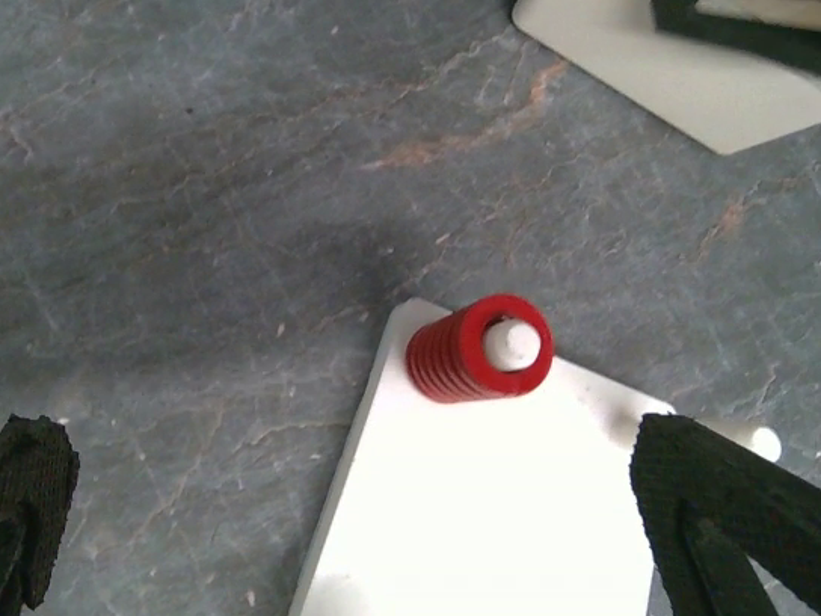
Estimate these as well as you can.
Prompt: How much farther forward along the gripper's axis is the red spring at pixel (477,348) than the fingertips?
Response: 7.1 centimetres

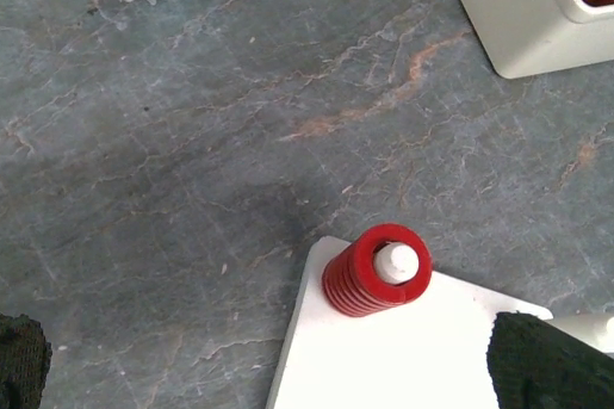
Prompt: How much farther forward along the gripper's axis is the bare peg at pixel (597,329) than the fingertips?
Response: 5.9 centimetres

